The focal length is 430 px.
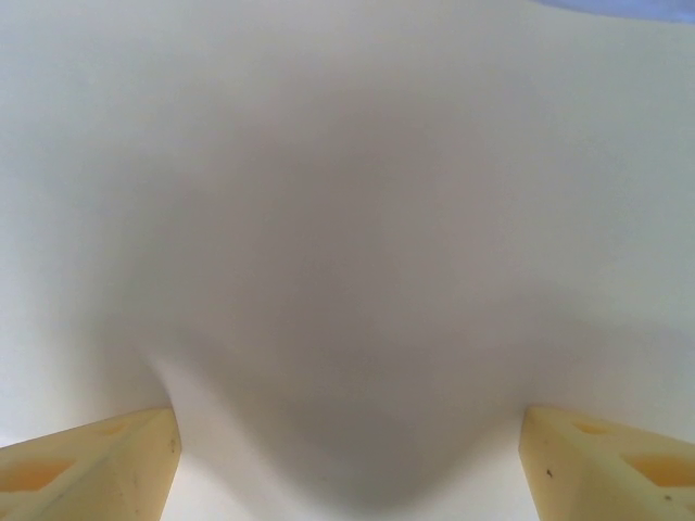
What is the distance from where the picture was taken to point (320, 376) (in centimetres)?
8.6

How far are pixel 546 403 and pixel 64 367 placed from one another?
99 millimetres

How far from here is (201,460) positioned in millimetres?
94

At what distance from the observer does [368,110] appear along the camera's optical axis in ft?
0.222

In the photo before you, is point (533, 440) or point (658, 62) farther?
point (533, 440)

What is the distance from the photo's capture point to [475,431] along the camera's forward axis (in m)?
0.092

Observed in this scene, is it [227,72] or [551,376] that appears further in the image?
[551,376]

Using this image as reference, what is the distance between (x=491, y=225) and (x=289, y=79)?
0.042 meters

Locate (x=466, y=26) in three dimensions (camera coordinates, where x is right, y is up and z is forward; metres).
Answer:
(0.018, 0.036, 0.063)

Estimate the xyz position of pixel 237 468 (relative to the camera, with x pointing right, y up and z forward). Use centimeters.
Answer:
(-2.5, -4.5, 9.5)

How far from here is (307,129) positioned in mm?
69

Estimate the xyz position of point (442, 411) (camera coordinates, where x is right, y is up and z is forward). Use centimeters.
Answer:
(2.0, -3.1, 9.0)

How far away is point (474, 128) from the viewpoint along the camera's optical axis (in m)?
0.069

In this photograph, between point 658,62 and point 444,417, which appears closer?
point 658,62

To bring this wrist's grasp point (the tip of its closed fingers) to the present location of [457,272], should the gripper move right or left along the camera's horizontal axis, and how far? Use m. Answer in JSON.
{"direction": "right", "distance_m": 0.019}

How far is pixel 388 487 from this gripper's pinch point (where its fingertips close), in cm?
1.8

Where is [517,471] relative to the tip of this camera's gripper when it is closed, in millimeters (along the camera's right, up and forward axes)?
(38, -12, 3)

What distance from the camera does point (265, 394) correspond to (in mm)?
88

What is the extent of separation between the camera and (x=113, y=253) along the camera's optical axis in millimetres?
76

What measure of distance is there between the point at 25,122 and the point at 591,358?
0.110 m

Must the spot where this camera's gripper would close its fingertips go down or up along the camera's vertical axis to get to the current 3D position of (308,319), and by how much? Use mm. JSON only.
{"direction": "up", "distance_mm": 25}

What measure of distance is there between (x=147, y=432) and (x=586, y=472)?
78mm

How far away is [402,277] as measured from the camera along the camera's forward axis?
3.08 inches

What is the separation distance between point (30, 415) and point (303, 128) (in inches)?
3.26

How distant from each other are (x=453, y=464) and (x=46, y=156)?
100 mm
